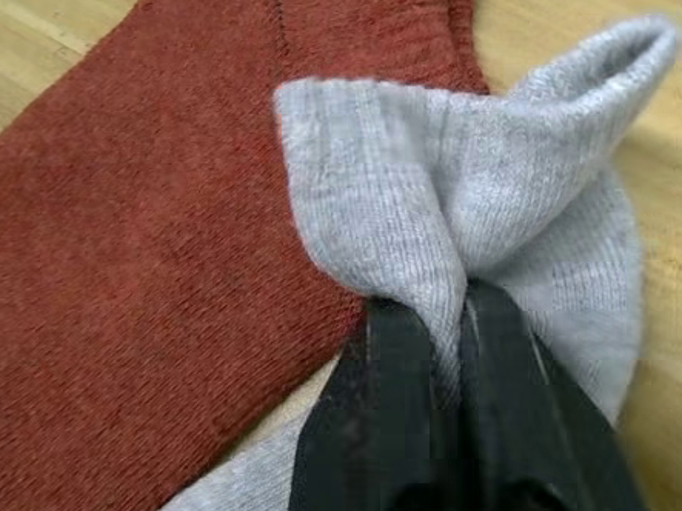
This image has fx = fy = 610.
Find the distance between the light grey ankle sock at <504, 197> and the camera. Report lengths in centimetres. Reply in plain English. In camera coordinates, the light grey ankle sock at <504, 197> has a depth of 9.0 centimetres.
Say the depth of point <203, 339>. Report lengths in centimetres. Reply in plain English. The camera sees point <203, 339> at a depth of 11.6 centimetres.
What distance separates point <397, 99> from the camera, in centimetres? Reply in plain English. By my estimate, point <397, 99> is 8.8 centimetres from the camera.
